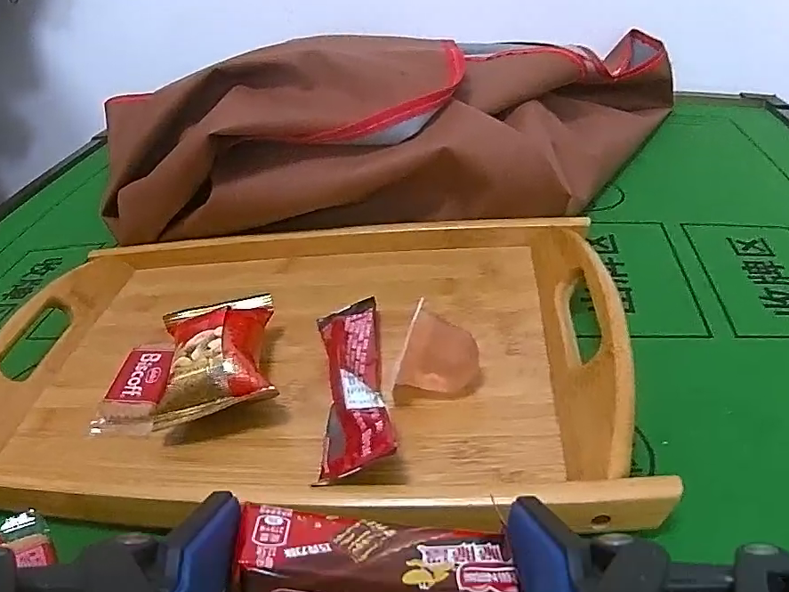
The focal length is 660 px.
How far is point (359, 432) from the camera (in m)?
0.283
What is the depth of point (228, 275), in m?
0.463
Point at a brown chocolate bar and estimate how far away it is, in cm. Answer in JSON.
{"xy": [375, 571], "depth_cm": 12.4}
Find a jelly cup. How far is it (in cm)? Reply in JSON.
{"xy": [439, 362], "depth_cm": 31.9}
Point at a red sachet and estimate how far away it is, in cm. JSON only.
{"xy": [355, 393], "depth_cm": 30.2}
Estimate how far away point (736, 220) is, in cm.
47.4
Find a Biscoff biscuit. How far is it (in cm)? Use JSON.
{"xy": [135, 389], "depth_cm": 34.7}
